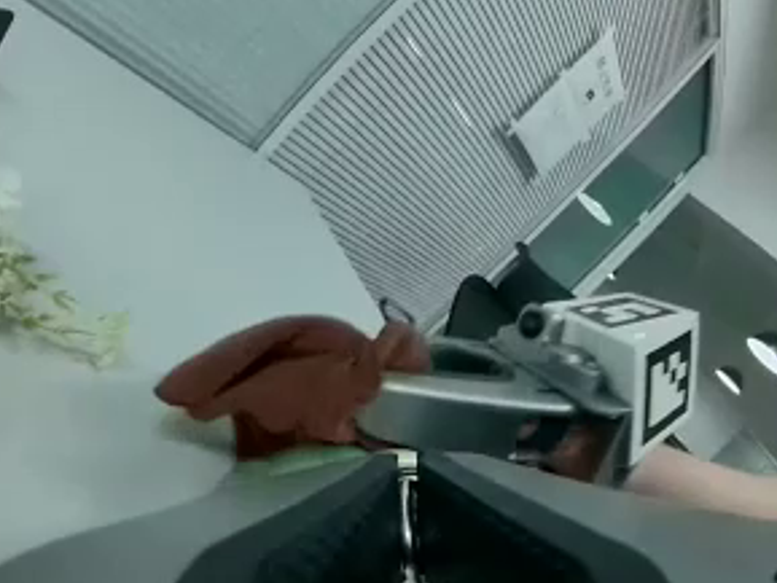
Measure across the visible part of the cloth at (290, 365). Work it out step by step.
Real span ~ 5.3 cm
Opposite edges: (283, 317), (302, 442)
Apparent span = sqrt((302 - 283)**2 + (442 - 317)**2) = 126 px
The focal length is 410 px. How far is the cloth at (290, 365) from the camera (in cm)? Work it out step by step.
Distance = focal length * real span / apparent span = 410 * 5.3 / 126 = 17.2 cm
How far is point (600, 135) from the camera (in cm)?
143.7
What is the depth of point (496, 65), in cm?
100.4
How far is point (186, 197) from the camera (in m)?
0.44
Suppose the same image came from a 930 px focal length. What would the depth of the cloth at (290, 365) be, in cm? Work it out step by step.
Distance = focal length * real span / apparent span = 930 * 5.3 / 126 = 39.1 cm
